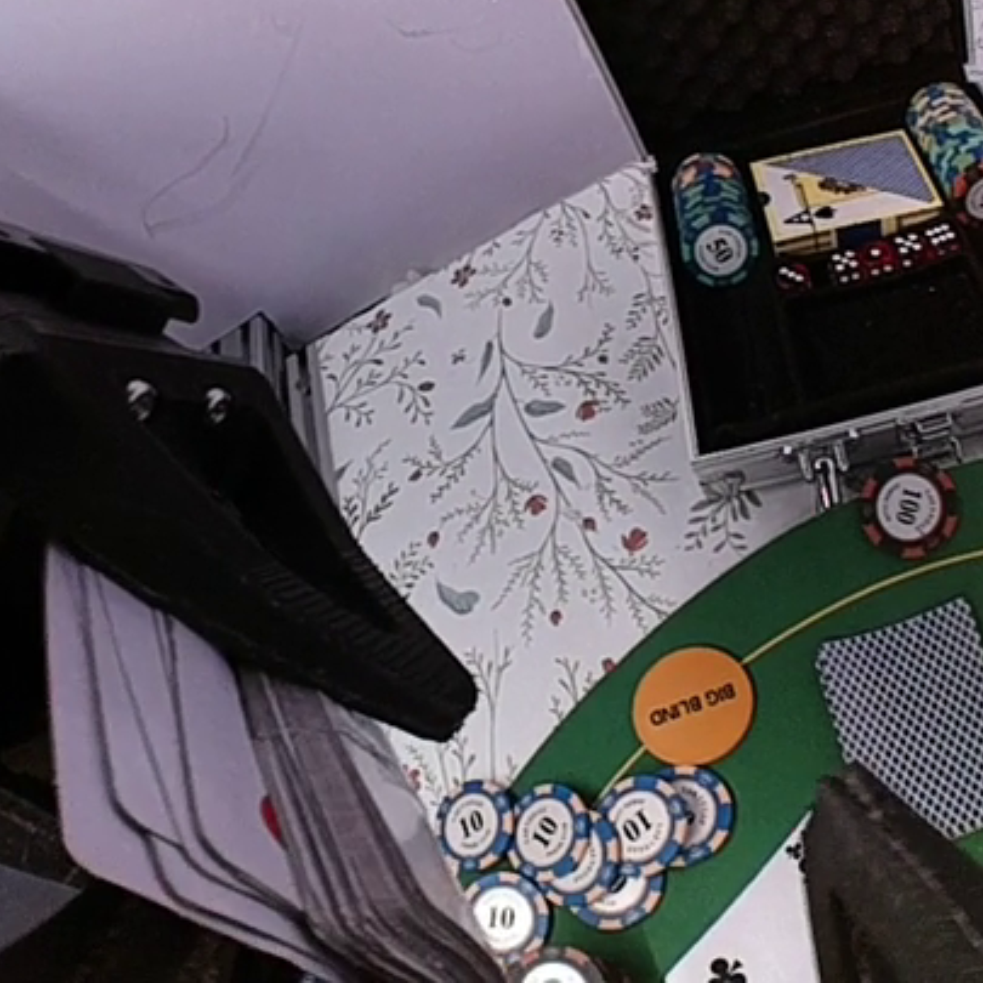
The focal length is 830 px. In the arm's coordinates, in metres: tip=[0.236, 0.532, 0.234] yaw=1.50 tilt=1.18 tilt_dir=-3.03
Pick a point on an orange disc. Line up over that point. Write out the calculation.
Orange disc: at (695, 702)
Where the gripper would land: (782, 904)
Offset right in the image: about -0.023 m
Offset up in the image: about 0.084 m
Image right, in the arm's axes = (cos(yaw), sin(yaw)) = (cos(1.50), sin(1.50)) = (0.071, 0.997)
Image up, in the arm's axes = (-sin(yaw), cos(yaw)) = (-0.997, 0.071)
Move = offset right * image right + offset up * image up = -0.023 * (0.071, 0.997) + 0.084 * (-0.997, 0.071) = (-0.085, -0.017) m
Goal = tip + move = (0.236, 0.532) + (-0.085, -0.017) = (0.151, 0.515) m
Length of the move = sqrt((-0.085)^2 + (-0.017)^2) = 0.087 m
Lined up before moving (within 0.02 m)? 0.087 >= 0.02, so no
